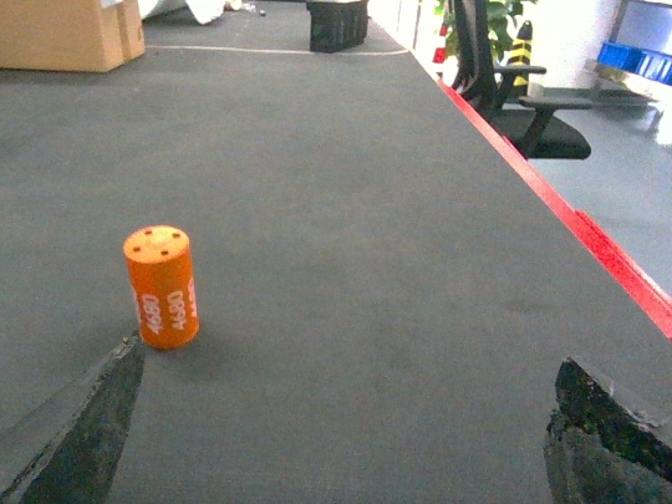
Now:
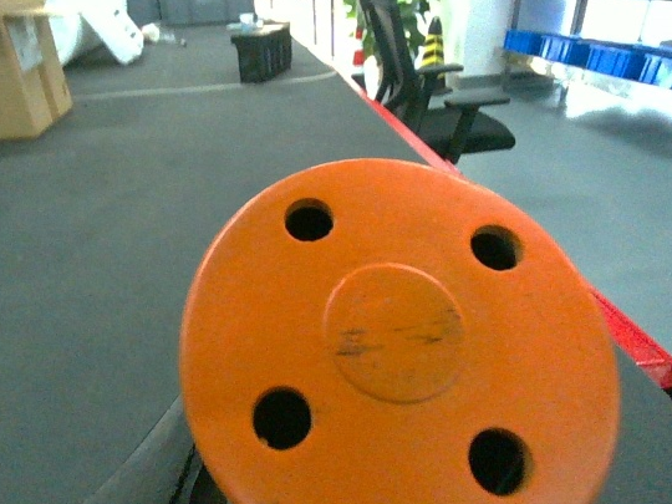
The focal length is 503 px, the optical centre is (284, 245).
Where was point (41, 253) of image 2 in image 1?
[88, 161]
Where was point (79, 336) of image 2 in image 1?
[105, 229]
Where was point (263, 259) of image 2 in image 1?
moved
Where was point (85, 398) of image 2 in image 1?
[98, 277]
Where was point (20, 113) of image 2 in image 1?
[94, 47]
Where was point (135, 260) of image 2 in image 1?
[172, 178]
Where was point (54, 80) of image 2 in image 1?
[130, 22]
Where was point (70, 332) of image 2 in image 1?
[98, 225]
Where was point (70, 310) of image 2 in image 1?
[102, 208]
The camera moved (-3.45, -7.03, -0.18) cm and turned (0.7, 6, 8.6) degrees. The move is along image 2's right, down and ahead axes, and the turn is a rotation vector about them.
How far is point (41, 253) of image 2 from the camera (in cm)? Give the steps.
In image 1: (88, 161)
Lens distortion: small
Without the rotation = (88, 161) rotated by (-0.7, -6, -8.6) degrees = (14, 199)
Parallax in y = 199 - 253 = -54 px
Pixels from centre = 199 - 245 = -46 px
Depth = (focal length * move down - pixels from centre * move ahead) / parallax = (503 * (-7.03) - (-46) * (-0.18)) / (-54) = (-3536.09 - 8.28) / (-54) = -3544.37 / (-54) = 65.6 cm
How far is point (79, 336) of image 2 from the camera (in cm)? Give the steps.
In image 1: (105, 229)
Lens distortion: small
Without the rotation = (105, 229) rotated by (-0.7, -6, -8.6) degrees = (43, 267)
Parallax in y = 267 - 336 = -69 px
Pixels from centre = 267 - 245 = 22 px
Depth = (focal length * move down - pixels from centre * move ahead) / parallax = (503 * (-7.03) - 22 * (-0.18)) / (-69) = (-3536.09 - (-3.96)) / (-69) = -3532.13 / (-69) = 51.2 cm
